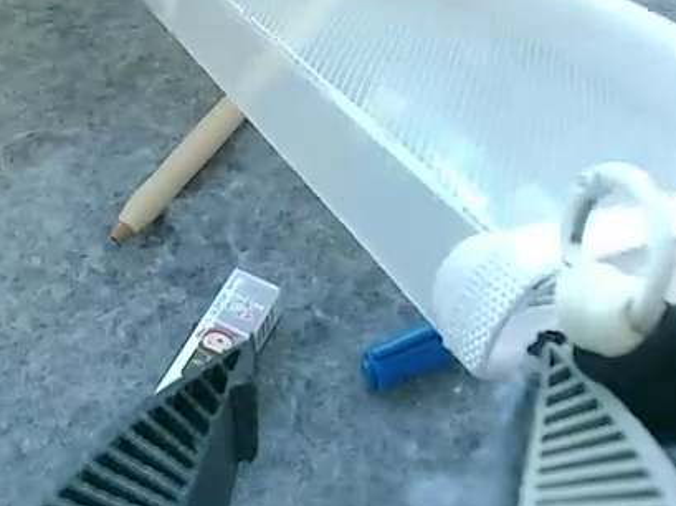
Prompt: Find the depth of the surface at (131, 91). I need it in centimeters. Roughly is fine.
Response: 28 centimeters

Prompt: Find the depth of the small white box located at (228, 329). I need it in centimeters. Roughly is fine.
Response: 21 centimeters

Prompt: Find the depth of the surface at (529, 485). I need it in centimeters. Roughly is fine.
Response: 9 centimeters

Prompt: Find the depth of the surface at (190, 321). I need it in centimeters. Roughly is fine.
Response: 23 centimeters

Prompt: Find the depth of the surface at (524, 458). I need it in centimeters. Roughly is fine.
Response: 10 centimeters

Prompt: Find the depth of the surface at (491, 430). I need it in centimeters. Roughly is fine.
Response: 21 centimeters

